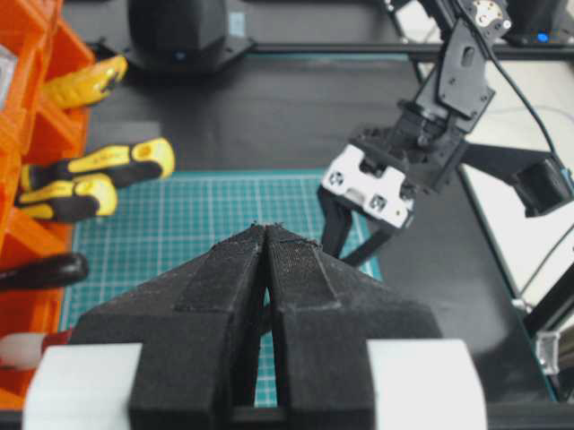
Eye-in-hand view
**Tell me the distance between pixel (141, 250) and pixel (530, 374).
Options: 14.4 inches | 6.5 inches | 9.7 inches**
14.4 inches

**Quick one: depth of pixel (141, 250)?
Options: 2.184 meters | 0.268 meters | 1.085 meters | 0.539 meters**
0.539 meters

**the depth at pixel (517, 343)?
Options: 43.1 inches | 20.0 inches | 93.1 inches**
20.0 inches

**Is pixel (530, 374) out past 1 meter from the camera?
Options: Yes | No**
No

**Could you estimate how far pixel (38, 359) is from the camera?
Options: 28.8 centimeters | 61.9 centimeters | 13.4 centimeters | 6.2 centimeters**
28.8 centimeters

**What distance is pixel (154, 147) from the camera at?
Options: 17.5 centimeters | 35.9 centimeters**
35.9 centimeters

